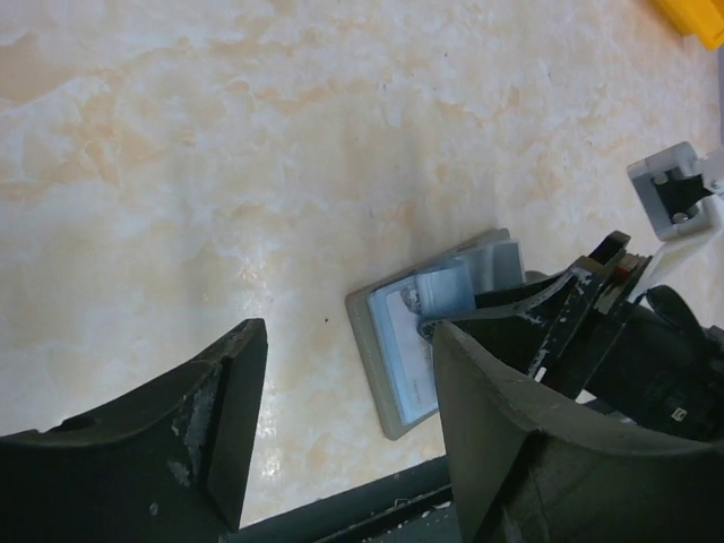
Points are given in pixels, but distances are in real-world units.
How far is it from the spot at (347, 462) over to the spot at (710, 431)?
0.197 m
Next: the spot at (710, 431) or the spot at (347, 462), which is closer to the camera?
the spot at (710, 431)
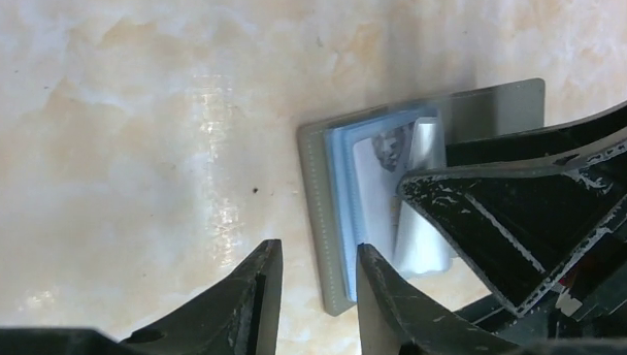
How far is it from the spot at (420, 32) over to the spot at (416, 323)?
0.208 m
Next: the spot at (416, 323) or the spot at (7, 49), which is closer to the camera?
the spot at (416, 323)
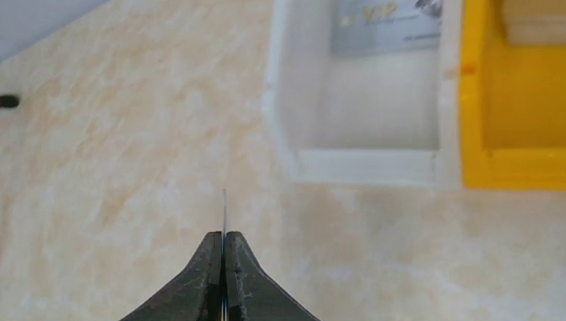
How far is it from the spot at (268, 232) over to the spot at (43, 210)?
0.304 m
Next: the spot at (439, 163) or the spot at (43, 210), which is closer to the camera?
the spot at (439, 163)
